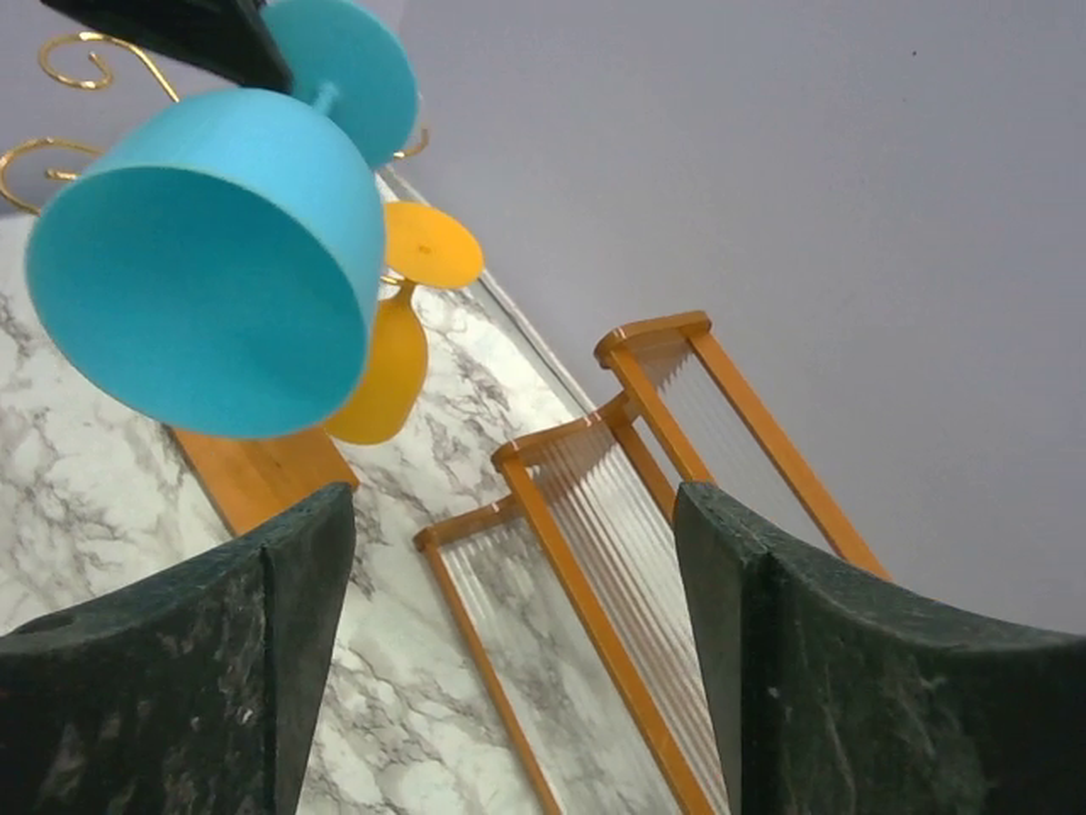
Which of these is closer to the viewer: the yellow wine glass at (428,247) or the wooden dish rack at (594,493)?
Of the yellow wine glass at (428,247) and the wooden dish rack at (594,493), the shallower in depth is the yellow wine glass.
